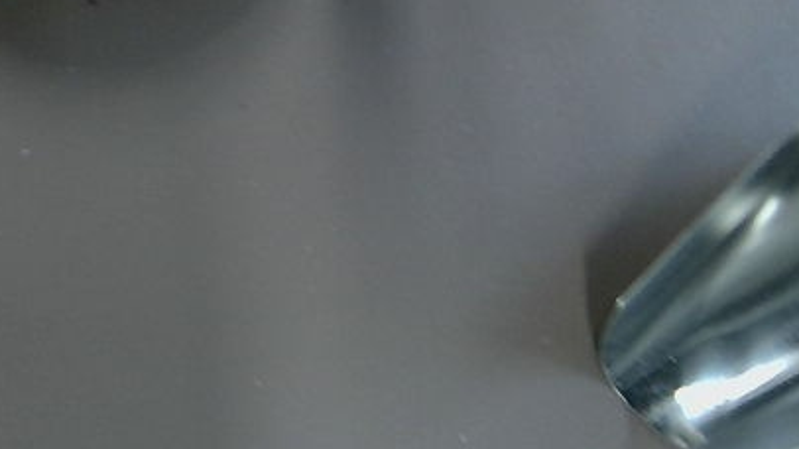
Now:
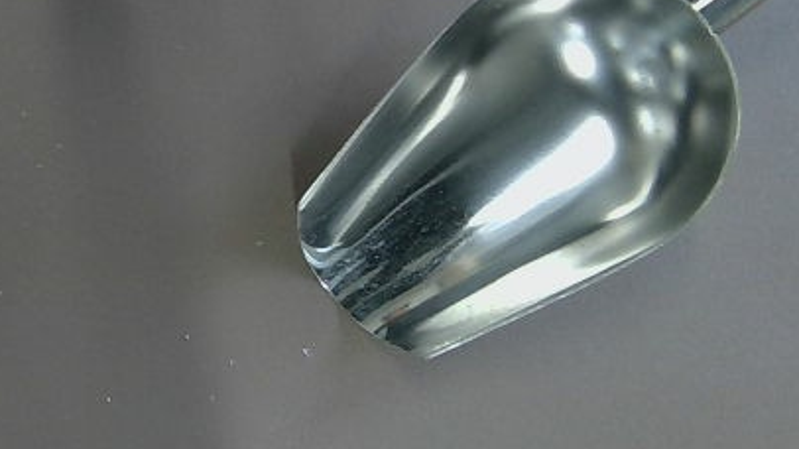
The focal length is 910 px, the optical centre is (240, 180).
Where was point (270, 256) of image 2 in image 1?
[556, 359]
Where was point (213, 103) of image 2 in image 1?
[500, 191]
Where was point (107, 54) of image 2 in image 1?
[388, 134]
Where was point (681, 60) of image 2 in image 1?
out of view
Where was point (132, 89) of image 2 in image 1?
[414, 173]
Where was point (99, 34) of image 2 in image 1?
[381, 113]
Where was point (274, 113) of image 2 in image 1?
[566, 205]
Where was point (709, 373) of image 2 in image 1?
out of view
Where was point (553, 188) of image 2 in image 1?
out of view
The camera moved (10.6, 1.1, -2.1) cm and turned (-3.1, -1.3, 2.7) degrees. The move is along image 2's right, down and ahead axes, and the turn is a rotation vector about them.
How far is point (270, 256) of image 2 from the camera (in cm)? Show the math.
Same point in image 1: (556, 359)
Lens distortion: small
Without the rotation = (556, 359) rotated by (3.1, 1.3, -2.7) degrees = (583, 294)
Parallax in x = 583 - 270 = 313 px
Pixels from centre = 583 - 240 = 343 px
Depth = (focal length × move right - pixels from centre × move ahead) / parallax = (910 × 10.6 - 343 × (-2.1)) / 313 = (9646 - (-720.3)) / 313 = 10366.3 / 313 = 33.1 cm
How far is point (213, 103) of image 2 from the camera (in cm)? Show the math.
Same point in image 1: (500, 191)
Lens distortion: small
Without the rotation = (500, 191) rotated by (3.1, 1.3, -2.7) degrees = (522, 129)
Parallax in x = 522 - 213 = 309 px
Pixels from centre = 522 - 240 = 282 px
Depth = (focal length × move right - pixels from centre × move ahead) / parallax = (910 × 10.6 - 282 × (-2.1)) / 309 = (9646 - (-592.2)) / 309 = 10238.2 / 309 = 33.1 cm
